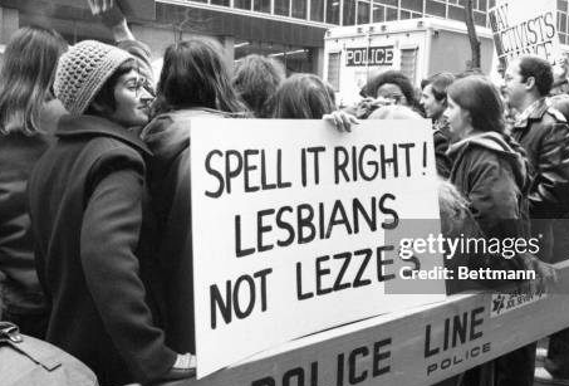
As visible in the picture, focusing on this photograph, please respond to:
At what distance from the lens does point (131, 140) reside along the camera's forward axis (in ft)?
5.76

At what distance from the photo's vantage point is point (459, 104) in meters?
2.67

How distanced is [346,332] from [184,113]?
93 cm

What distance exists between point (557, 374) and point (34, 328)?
119 inches

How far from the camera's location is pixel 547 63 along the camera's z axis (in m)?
3.48

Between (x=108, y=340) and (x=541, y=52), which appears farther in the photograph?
(x=541, y=52)

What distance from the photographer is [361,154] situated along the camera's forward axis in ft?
7.21

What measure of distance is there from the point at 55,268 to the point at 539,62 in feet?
9.65

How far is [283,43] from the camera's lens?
3247 cm

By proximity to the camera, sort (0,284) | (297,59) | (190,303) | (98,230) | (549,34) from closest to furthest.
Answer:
(98,230)
(190,303)
(0,284)
(549,34)
(297,59)

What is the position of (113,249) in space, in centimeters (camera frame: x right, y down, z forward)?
(-43, 14, 157)

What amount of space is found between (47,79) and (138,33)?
24650 mm

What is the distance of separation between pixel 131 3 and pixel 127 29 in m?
0.18

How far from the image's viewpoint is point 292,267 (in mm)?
1995

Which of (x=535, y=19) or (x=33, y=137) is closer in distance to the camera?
(x=33, y=137)

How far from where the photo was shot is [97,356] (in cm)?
178

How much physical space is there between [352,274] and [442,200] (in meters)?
0.55

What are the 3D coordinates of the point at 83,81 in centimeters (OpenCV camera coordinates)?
(-60, -33, 181)

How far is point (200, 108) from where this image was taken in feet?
6.95

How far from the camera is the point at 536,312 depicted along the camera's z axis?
278 centimetres

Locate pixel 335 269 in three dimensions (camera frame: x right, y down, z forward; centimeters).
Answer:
(18, 27, 212)

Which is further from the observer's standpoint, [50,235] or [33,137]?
[33,137]

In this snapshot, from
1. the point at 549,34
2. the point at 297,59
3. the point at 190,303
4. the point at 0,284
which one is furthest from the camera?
the point at 297,59
